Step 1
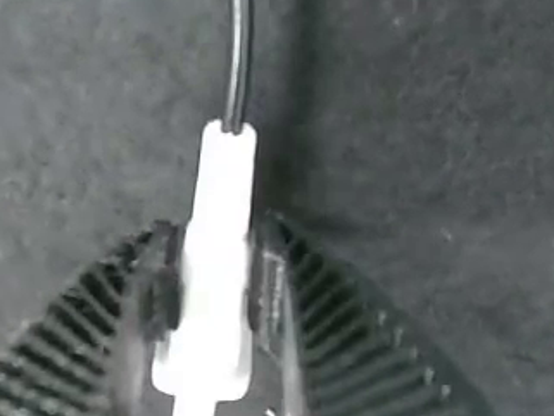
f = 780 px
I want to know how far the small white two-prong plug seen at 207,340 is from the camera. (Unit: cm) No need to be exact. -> Its depth is about 12 centimeters.
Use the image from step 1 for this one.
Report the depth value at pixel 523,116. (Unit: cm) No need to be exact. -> 12 centimeters or so.
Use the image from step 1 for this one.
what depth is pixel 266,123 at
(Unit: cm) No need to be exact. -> 12 centimeters.
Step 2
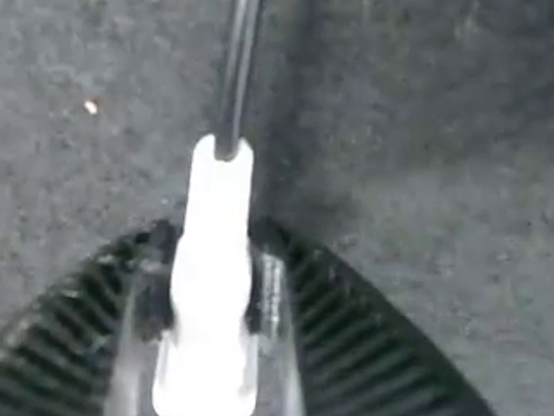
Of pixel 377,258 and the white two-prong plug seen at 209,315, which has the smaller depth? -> The white two-prong plug seen at 209,315, it seems.
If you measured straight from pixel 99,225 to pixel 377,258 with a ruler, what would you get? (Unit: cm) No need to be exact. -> I'd say 5 centimeters.
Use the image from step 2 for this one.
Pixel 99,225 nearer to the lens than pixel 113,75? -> no
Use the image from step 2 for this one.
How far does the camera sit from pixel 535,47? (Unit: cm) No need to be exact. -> The camera is 11 centimeters from pixel 535,47.
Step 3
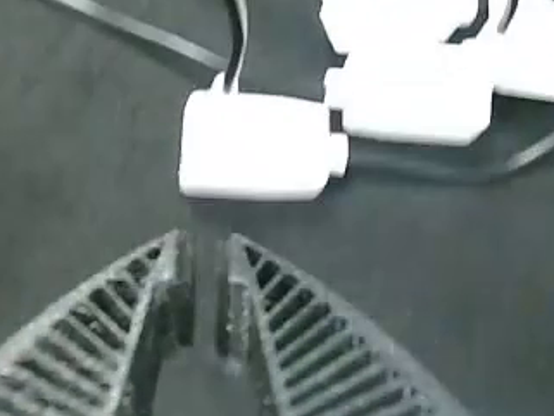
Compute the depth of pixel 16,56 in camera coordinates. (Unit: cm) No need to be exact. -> 27 centimeters, roughly.
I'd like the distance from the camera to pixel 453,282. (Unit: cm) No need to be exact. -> It's 27 centimeters away.
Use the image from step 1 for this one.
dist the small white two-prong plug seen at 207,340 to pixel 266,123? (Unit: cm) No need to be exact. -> My estimate is 3 centimeters.
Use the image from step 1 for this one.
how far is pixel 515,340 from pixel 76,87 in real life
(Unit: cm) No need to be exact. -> About 8 centimeters apart.
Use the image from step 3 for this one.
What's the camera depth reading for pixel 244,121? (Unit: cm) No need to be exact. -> The depth is 26 centimeters.
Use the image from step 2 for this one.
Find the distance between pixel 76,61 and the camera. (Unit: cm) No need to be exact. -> Estimated at 11 centimeters.
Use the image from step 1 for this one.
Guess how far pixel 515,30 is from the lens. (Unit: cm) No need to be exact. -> About 11 centimeters.
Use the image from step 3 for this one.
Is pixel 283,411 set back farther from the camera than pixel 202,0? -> no
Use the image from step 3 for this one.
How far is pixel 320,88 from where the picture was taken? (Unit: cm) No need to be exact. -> Estimated at 28 centimeters.
